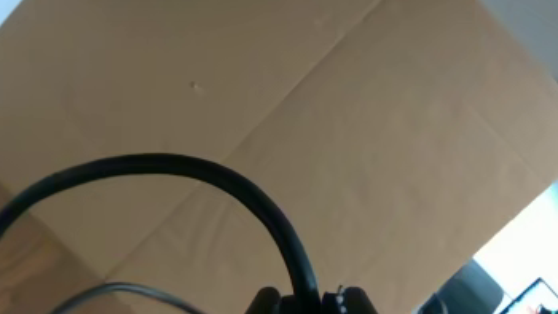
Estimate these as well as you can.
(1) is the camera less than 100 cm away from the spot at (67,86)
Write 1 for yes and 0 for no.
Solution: 1
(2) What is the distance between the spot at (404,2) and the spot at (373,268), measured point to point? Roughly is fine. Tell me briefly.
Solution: Straight line: 43 cm.
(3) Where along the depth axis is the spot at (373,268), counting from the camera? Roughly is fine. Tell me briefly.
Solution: Roughly 85 cm from the viewpoint.
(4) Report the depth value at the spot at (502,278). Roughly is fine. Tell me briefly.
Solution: Roughly 351 cm.
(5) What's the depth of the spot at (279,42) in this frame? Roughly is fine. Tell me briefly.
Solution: Looks like 80 cm.
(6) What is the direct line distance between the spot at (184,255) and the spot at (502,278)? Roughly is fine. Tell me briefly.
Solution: 320 cm
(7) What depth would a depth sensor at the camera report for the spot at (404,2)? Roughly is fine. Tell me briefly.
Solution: Estimated at 77 cm.
